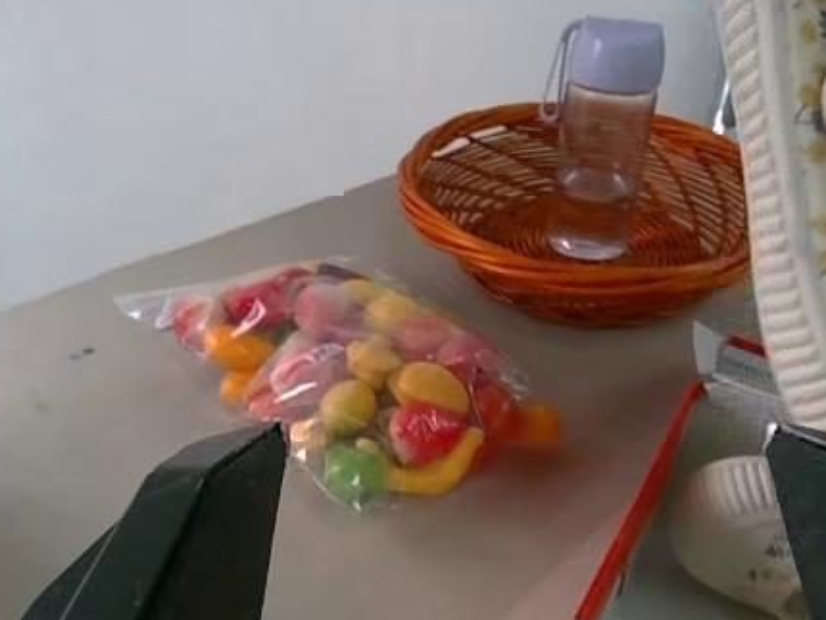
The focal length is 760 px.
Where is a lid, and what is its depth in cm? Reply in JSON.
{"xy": [613, 54], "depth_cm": 42.8}
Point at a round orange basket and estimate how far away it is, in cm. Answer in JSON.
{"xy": [477, 181], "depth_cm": 54.1}
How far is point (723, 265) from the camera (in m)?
0.42
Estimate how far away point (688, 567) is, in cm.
30.2
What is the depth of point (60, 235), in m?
0.51
